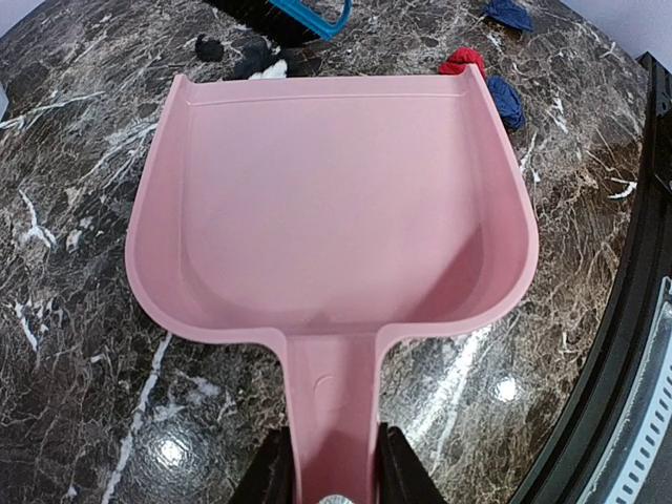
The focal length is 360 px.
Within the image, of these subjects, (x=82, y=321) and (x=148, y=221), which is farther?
(x=82, y=321)

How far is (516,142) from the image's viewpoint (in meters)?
0.249

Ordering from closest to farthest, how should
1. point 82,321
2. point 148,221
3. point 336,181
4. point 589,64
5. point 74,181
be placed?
point 148,221 < point 336,181 < point 82,321 < point 74,181 < point 589,64

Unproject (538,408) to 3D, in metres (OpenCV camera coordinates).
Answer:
(0.135, 0.099, 0.189)

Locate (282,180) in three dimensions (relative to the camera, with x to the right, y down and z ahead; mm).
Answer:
(-17, -29, 139)

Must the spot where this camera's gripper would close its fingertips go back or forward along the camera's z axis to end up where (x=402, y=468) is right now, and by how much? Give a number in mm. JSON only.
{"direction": "back", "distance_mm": 24}

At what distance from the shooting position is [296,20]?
232 millimetres

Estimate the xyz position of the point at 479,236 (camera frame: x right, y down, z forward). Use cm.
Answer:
(5.8, -0.6, 12.8)

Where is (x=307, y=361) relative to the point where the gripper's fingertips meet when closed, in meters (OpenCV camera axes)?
(-0.008, -0.025, 0.002)

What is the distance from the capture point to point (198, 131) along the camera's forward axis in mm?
147

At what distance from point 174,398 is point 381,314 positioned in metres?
0.133

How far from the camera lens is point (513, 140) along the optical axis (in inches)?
9.84

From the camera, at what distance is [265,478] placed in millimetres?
66

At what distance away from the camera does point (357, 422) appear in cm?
8.7

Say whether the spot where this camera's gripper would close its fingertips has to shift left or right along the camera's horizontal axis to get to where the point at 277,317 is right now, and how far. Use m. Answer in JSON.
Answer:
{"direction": "left", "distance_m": 0.020}

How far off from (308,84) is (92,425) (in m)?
0.225

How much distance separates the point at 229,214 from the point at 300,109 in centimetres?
5.6

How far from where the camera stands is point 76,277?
19.5 cm

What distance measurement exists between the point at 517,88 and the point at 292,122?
24.1cm

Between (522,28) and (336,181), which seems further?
(522,28)

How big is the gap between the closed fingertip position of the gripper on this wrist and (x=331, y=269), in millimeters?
61

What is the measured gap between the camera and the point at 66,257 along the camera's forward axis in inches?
7.83

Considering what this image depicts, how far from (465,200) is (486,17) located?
313mm

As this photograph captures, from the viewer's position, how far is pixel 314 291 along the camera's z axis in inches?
5.03

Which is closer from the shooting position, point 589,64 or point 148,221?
point 148,221

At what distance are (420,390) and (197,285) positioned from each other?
0.135 meters

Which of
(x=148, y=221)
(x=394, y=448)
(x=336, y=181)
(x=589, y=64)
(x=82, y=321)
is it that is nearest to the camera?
(x=394, y=448)
